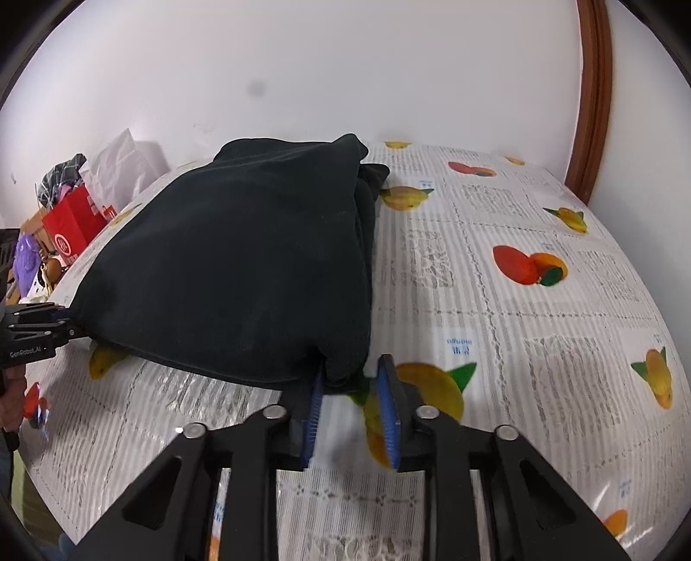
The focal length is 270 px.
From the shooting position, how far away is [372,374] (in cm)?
14.7

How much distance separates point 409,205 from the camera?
277 mm

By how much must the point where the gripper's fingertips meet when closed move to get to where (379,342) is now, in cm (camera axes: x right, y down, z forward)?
(1.7, -0.5, 3.3)

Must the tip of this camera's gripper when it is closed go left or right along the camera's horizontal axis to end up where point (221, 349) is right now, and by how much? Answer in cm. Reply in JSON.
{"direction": "left", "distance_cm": 6.4}

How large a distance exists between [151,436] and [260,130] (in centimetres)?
58.3

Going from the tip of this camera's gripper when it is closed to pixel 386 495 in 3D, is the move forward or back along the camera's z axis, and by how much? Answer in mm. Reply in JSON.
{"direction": "back", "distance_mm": 30}

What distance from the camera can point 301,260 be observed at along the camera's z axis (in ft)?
0.446

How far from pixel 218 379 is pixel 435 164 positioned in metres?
0.403

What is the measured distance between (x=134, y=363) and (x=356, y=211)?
8.21 inches

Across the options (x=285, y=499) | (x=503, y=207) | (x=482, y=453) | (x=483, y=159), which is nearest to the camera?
(x=482, y=453)

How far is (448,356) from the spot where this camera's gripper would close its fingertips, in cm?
6.3

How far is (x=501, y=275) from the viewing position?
196 millimetres

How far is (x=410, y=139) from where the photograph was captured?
47.9 centimetres

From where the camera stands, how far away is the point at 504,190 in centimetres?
31.0

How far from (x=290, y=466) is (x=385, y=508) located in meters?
0.069

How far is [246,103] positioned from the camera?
43.7cm

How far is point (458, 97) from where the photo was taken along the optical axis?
0.400m

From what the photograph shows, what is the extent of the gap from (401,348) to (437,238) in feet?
0.402

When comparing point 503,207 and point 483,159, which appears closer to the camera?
point 503,207

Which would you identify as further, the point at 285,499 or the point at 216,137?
the point at 216,137

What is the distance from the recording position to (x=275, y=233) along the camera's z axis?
149 mm

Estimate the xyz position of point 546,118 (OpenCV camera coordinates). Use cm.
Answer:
(44.4, -39.1, 38.0)

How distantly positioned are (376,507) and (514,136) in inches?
25.84

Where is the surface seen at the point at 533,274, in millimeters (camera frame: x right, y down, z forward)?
(162, -15, 195)

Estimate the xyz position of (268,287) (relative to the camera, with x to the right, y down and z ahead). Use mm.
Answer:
(-41, -2, 128)

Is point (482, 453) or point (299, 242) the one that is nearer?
point (482, 453)

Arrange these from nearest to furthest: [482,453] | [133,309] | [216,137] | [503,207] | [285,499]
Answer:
[482,453], [285,499], [133,309], [503,207], [216,137]
